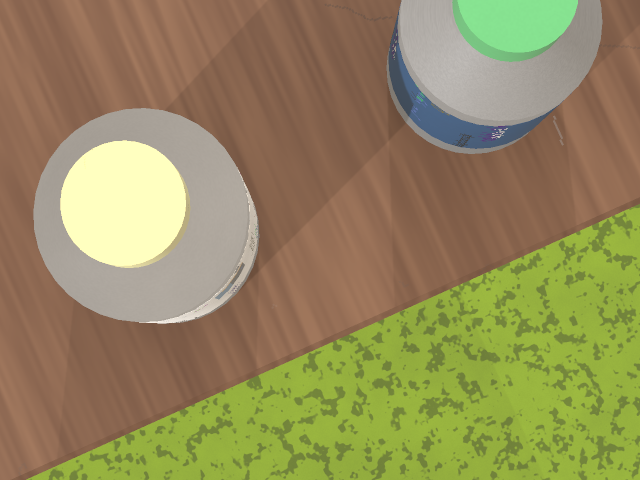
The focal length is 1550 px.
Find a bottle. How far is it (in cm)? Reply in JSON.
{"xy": [145, 218], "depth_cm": 37.0}
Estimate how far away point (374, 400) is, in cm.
116.0
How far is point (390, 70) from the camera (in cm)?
47.2
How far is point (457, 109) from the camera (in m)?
0.41
